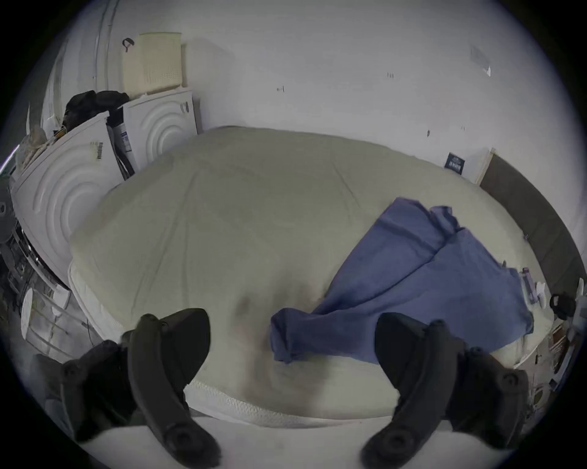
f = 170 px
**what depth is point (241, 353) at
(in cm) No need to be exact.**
It's about 17 cm away.

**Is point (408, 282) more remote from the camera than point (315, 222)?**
No

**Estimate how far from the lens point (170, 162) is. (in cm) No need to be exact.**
That's 55 cm.

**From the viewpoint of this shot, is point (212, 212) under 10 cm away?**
No

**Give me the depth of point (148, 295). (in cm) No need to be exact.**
I'd estimate 21 cm.

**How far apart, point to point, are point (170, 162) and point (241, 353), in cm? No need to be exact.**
About 73 cm apart.

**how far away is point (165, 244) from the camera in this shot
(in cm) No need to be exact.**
28 cm from the camera.

